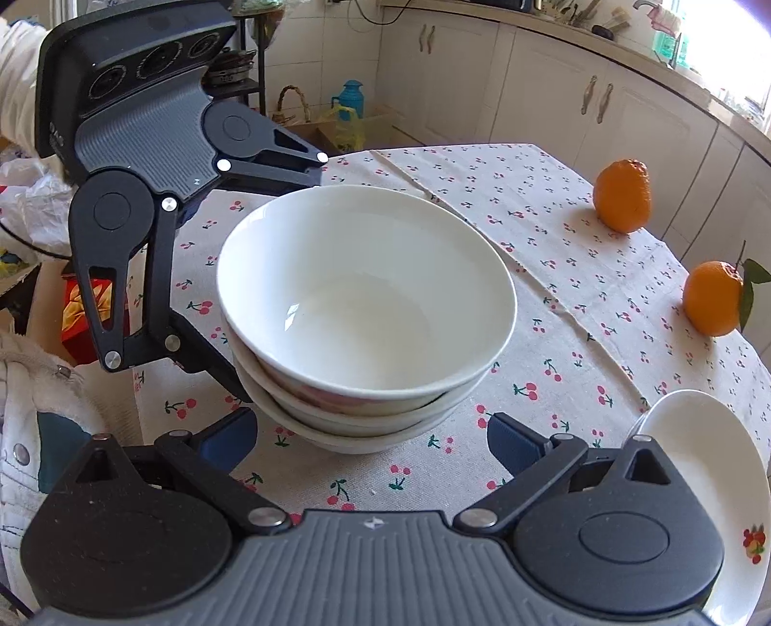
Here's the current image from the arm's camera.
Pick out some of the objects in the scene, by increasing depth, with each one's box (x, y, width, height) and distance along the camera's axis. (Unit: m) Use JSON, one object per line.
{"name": "orange fruit", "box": [593, 159, 58, 75], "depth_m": 0.323}
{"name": "red box", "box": [61, 277, 68, 88], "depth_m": 0.353}
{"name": "white kitchen cabinet", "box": [491, 29, 118, 137], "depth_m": 0.872}
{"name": "black metal rack", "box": [205, 13, 62, 103], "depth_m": 1.089}
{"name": "white kitchen cabinet", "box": [376, 10, 123, 134], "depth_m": 1.256}

